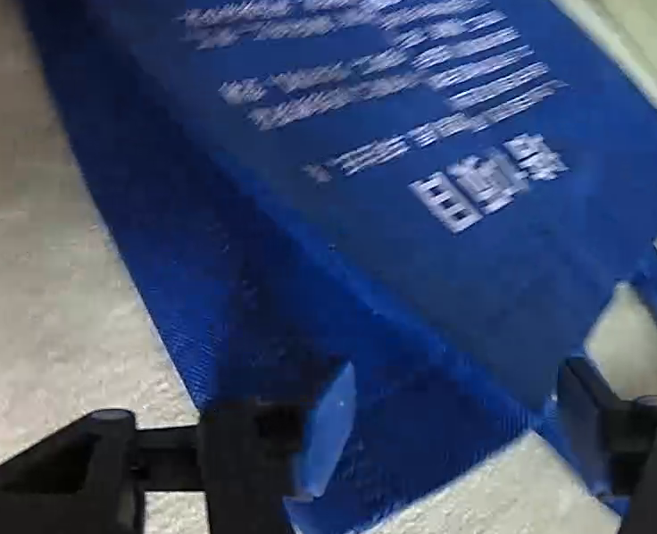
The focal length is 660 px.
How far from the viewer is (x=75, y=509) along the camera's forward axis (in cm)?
6.5

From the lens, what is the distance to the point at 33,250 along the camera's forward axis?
209mm

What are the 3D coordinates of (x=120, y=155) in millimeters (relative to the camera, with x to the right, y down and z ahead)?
(-76, -38, 227)

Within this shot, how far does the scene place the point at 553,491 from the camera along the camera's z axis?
0.807 ft

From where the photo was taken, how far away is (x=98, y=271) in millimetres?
214

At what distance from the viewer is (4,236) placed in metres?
0.21

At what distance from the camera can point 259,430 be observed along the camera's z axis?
0.300 ft

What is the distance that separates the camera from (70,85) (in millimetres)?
235

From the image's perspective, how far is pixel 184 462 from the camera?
0.09m

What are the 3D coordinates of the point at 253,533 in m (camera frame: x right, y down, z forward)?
(-0.009, 0.028, 0.066)

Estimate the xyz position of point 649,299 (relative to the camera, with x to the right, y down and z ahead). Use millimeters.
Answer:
(169, 20, 322)

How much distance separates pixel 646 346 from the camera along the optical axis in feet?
1.02
